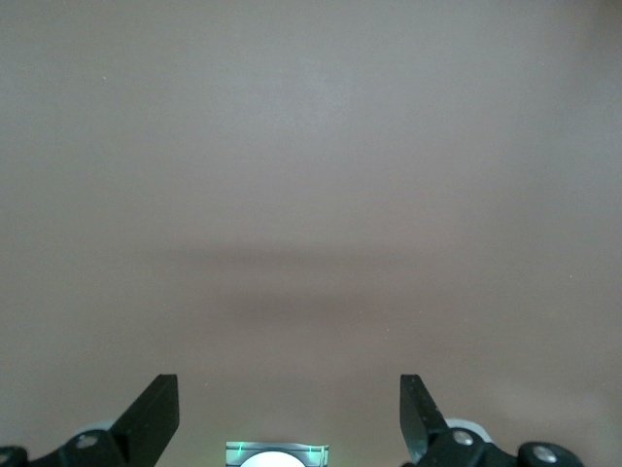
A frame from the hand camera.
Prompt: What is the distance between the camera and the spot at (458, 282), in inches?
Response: Seen from the camera, the spot at (458, 282) lies at a depth of 25.8 in.

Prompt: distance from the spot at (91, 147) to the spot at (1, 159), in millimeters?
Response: The real-world distance between the spot at (91, 147) and the spot at (1, 159) is approximately 143 mm.

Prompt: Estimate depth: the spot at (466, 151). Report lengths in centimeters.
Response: In this image, the depth of the spot at (466, 151) is roughly 61.0 cm.

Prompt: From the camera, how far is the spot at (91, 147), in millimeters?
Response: From the lens, the spot at (91, 147) is about 590 mm away.

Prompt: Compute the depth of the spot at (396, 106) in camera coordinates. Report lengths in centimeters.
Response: In this image, the depth of the spot at (396, 106) is roughly 59.2 cm.

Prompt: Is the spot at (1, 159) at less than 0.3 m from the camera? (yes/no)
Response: No.

